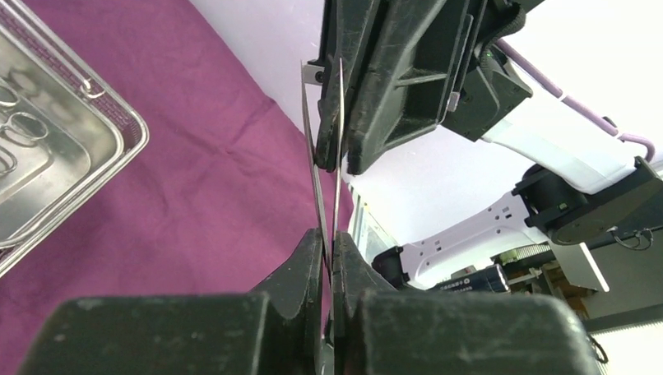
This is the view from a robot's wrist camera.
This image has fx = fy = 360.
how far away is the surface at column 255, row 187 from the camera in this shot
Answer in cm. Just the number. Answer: 55.5
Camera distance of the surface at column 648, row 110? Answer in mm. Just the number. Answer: 627
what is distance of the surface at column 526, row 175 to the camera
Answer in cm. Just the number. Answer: 45.3
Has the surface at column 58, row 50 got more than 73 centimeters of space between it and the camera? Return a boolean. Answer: False
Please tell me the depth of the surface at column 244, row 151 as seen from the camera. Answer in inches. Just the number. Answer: 22.5
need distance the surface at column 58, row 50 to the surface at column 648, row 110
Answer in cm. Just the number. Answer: 86.3
